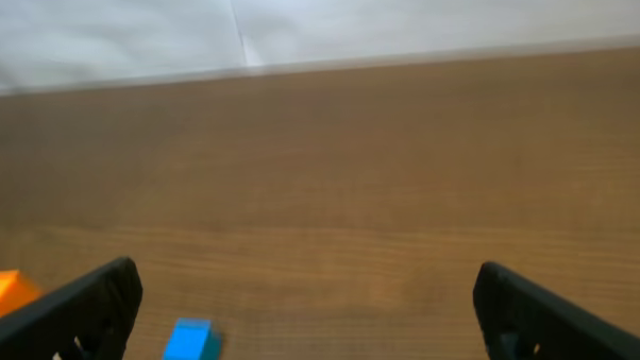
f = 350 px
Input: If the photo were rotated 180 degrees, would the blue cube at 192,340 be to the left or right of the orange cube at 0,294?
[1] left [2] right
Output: 1
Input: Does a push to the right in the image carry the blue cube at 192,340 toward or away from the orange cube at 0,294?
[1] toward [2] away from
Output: 2
